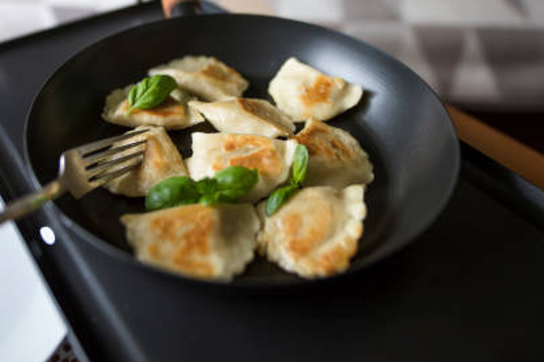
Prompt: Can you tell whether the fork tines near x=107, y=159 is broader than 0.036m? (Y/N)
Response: N

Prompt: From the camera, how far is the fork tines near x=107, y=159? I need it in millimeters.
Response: 408mm

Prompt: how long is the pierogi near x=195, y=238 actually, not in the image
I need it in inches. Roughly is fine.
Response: 3in

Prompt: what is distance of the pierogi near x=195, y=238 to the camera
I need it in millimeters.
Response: 364mm

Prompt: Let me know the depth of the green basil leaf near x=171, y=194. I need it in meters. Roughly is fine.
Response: 0.39m

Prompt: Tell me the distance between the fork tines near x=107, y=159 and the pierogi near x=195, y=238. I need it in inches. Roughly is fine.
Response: 3in

